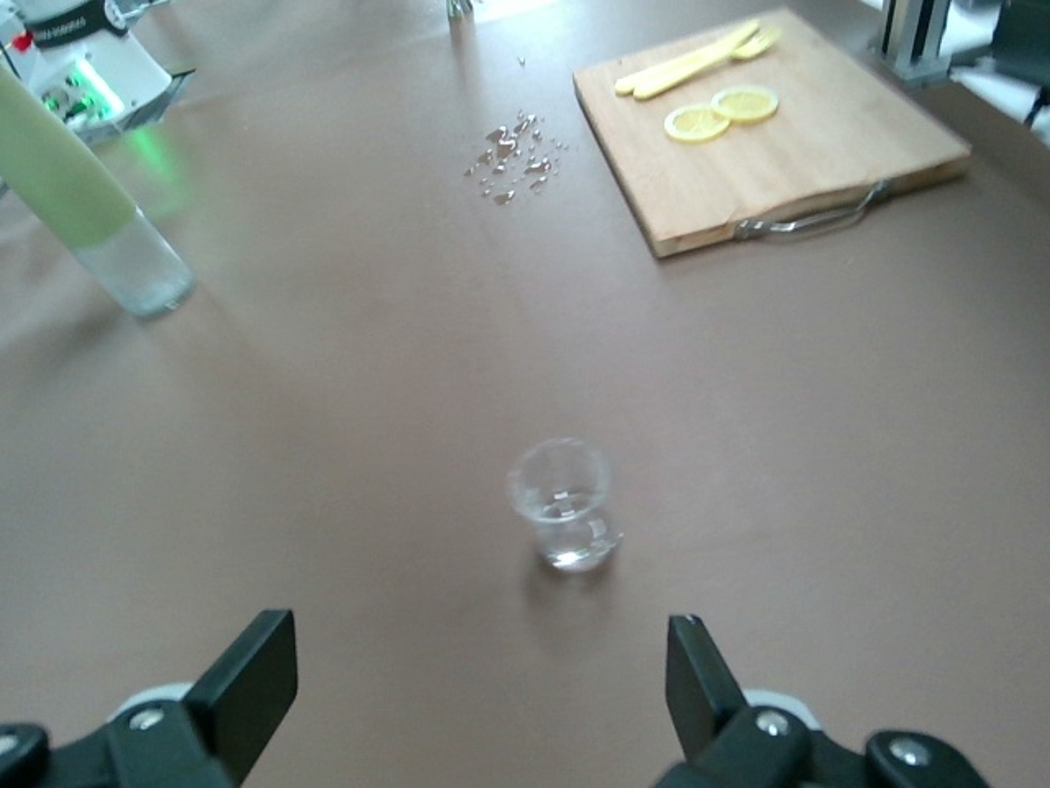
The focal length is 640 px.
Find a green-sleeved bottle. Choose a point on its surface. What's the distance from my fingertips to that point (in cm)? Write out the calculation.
Where the fingertips would meet: pixel (487, 628), depth ≈ 16.4 cm
Green-sleeved bottle: pixel (84, 201), depth ≈ 53.3 cm
Ahead = object depth - fingertip depth = 53.3 - 16.4 = 36.9 cm
Right of the fingertips ≈ -36.6 cm
Down from the fingertips ≈ -22.6 cm
Distance = sqrt(ahead^2 + right^2 + down^2) = sqrt(36.9^2 + (-36.6)^2 + (-22.6)^2) = 56.7 cm
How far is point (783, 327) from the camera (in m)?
0.420
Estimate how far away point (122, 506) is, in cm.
45.6
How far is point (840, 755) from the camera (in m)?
0.104
